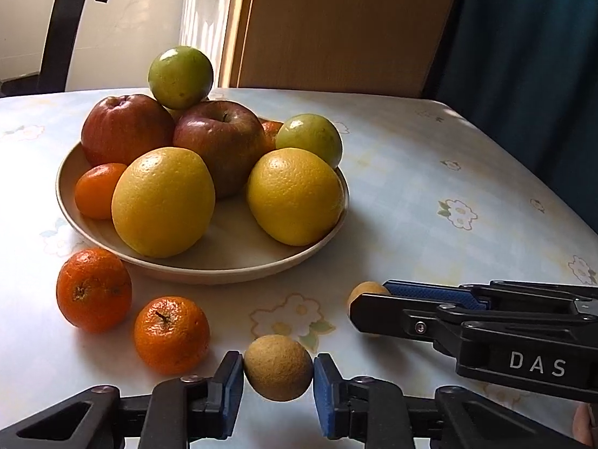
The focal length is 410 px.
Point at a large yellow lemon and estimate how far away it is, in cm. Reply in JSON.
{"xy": [164, 193], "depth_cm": 19.2}
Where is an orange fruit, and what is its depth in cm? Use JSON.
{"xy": [92, 289], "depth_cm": 16.7}
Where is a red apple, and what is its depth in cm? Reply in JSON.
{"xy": [122, 128], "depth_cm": 23.5}
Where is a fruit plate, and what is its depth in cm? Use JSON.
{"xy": [233, 252], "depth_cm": 23.9}
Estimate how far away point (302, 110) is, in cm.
42.6
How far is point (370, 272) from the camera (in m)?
0.26
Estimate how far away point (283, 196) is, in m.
0.22
